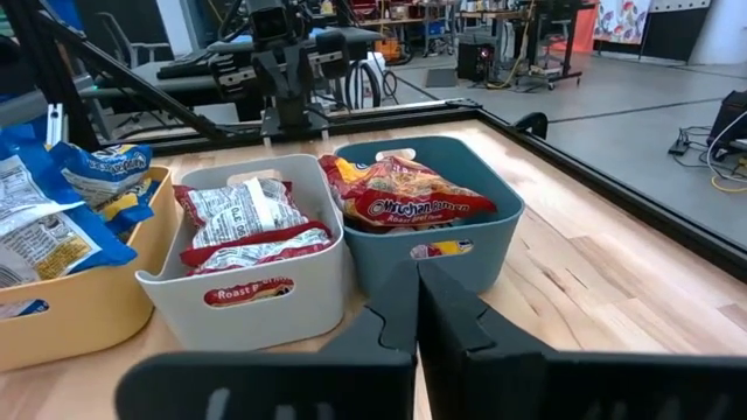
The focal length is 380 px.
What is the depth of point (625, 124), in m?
3.877
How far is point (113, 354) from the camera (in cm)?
29.6
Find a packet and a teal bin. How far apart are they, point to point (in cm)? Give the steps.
Packet: pixel (392, 193), depth ≈ 30.7 cm
Teal bin: pixel (445, 155), depth ≈ 45.6 cm
Gap in the image plane ≈ 8.6 cm
Depth gap = 45.6 - 30.7 = 14.9 cm
Straight-line distance = √(gap in the image plane² + depth gap²) = √(8.6² + 14.9²) = 17.2 cm
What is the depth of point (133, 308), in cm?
29.2
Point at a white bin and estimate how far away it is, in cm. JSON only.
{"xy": [258, 324], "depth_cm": 28.8}
